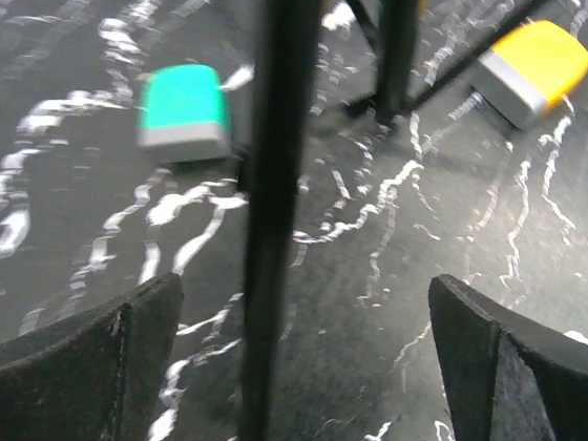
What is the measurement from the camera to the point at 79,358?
9.0 cm

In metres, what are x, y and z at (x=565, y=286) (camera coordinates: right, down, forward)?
(0.133, 0.032, 0.211)

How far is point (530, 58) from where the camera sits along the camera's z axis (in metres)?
0.233

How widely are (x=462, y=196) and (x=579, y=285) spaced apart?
0.071 m

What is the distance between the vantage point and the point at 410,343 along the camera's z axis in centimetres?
21.3

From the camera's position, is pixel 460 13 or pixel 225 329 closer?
pixel 225 329

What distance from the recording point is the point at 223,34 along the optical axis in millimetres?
295

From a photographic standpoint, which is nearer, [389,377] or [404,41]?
[404,41]

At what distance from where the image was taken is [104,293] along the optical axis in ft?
0.800

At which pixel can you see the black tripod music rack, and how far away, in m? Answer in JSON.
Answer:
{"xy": [275, 183], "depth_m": 0.096}

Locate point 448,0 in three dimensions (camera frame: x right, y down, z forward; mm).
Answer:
(98, -138, 281)

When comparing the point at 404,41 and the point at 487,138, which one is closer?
the point at 404,41

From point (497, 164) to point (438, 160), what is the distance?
0.103ft

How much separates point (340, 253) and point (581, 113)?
0.512ft

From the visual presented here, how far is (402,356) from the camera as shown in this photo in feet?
0.693

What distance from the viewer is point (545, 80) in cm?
22.7

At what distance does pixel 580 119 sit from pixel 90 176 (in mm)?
278

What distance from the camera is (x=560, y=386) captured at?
2.59 inches
